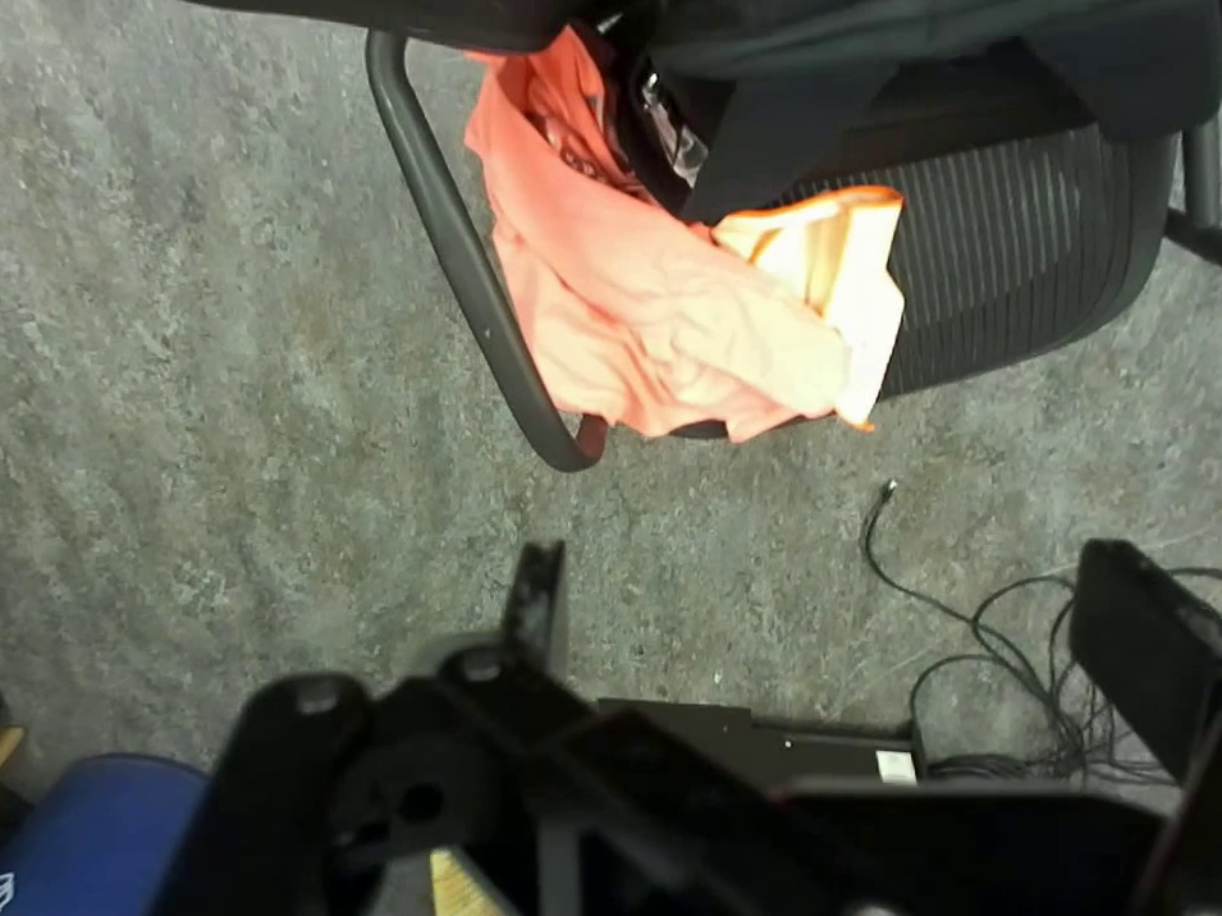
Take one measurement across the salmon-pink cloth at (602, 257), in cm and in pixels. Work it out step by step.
Actual size: about 39.6 cm
Opposite edges: (472, 115), (760, 431)
Apparent size = sqrt((760 - 472)^2 + (431 - 115)^2) = 428 px
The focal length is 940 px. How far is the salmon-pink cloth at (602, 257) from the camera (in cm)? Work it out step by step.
Distance = focal length * actual size / apparent size = 940 * 39.6 / 428 = 87.0 cm
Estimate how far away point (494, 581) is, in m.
1.704
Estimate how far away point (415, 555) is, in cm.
168.2
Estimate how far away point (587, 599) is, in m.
1.713
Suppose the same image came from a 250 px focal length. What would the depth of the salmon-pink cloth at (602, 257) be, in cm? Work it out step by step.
Distance = focal length * actual size / apparent size = 250 * 39.6 / 428 = 23.1 cm
